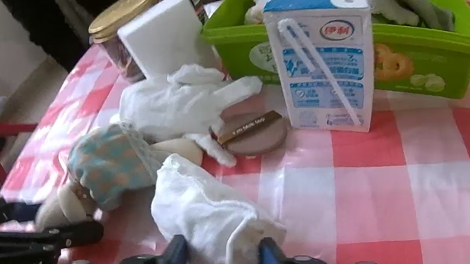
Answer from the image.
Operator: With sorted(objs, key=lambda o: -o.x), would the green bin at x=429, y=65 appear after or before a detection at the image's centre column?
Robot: before
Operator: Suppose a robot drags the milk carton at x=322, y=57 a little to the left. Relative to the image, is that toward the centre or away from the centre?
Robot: toward the centre
